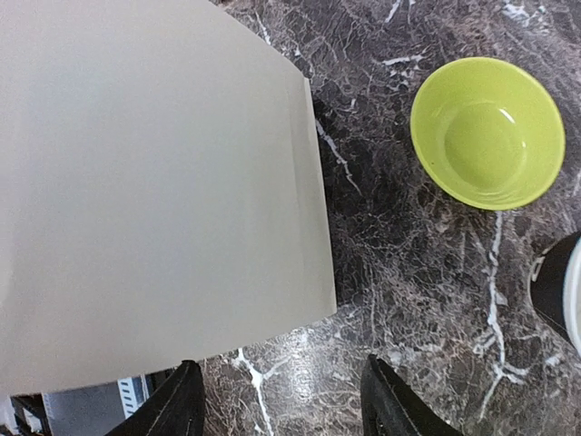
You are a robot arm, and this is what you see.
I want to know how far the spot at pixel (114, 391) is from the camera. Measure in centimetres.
The spot at pixel (114, 391) sits about 36.1cm away.
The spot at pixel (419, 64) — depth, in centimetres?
About 24.5cm.
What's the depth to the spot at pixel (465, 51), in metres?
That's 0.226m.
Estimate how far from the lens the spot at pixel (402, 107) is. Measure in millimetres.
Looks like 248mm.
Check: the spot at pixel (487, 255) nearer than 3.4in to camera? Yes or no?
No.
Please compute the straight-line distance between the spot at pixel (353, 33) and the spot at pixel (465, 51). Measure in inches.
They're about 4.6in apart.
